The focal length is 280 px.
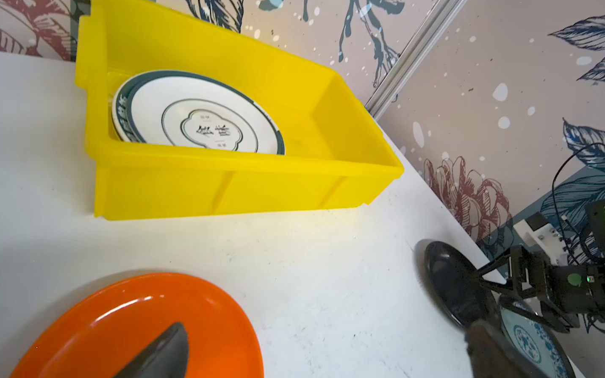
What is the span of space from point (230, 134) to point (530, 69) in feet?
1.93

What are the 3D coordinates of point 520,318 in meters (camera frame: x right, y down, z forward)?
(0.378, 0.210, 0.475)

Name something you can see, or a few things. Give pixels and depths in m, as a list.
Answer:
- orange plate (119,346): 0.219 m
- yellow plastic bin (230,188): 0.292 m

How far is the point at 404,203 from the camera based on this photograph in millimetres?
547

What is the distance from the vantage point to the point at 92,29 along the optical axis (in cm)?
26.7

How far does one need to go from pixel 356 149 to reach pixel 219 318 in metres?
0.32

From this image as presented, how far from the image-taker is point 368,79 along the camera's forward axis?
28.53 inches

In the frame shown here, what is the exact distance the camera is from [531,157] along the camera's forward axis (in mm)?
540

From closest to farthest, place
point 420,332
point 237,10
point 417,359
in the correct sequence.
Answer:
point 417,359, point 420,332, point 237,10

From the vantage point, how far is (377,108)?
79.8cm

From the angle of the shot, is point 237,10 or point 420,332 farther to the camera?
point 237,10

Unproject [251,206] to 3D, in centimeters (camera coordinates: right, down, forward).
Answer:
(-5.8, 1.8, 34.0)

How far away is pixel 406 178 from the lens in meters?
0.62

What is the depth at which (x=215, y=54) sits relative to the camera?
0.41 metres

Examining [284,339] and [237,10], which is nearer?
[284,339]

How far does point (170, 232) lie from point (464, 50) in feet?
2.24

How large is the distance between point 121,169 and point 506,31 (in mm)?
710

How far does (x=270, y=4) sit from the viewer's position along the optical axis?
45.9 cm
